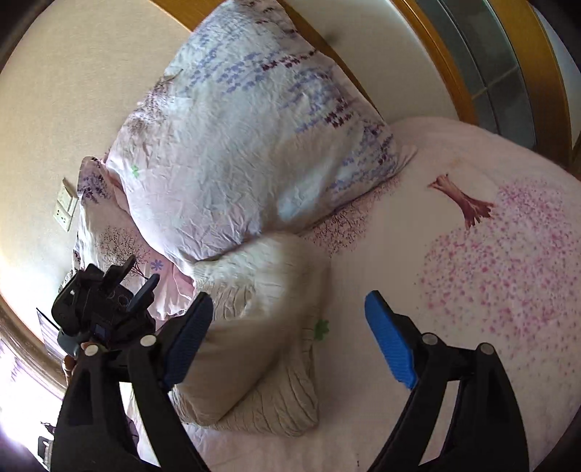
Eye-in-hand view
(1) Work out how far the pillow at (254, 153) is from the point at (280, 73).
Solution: Looks like 10.5 centimeters.
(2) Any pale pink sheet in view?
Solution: Yes.
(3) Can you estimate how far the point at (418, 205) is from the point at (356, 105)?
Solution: 14.7 centimeters or so.
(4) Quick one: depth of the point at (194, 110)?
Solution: Depth: 22.7 centimeters.
